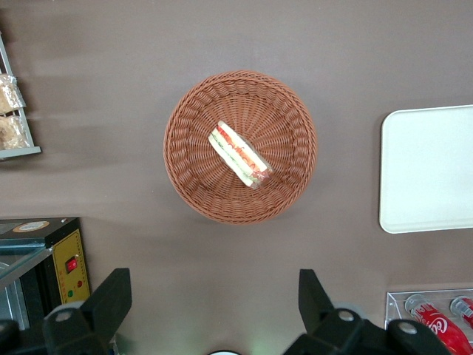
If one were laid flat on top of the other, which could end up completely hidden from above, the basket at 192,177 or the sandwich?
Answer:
the sandwich
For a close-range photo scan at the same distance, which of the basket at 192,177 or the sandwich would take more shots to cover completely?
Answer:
the basket
